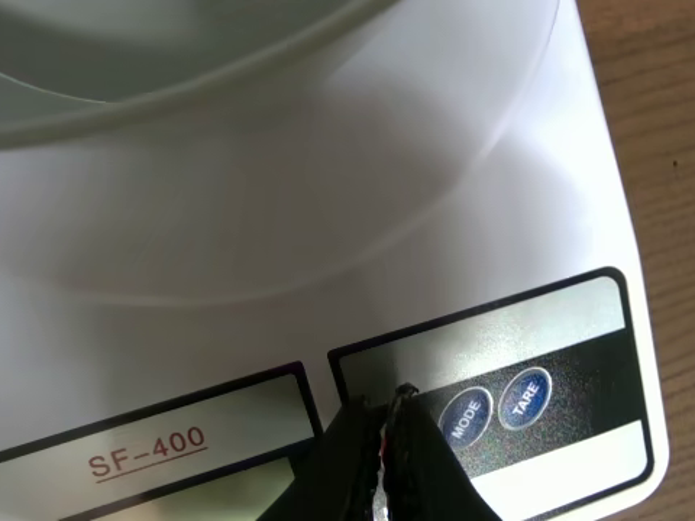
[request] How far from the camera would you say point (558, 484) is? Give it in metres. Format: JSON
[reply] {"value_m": 0.106}
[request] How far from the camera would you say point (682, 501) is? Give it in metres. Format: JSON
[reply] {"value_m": 0.124}
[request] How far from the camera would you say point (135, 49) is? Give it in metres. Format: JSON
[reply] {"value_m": 0.099}
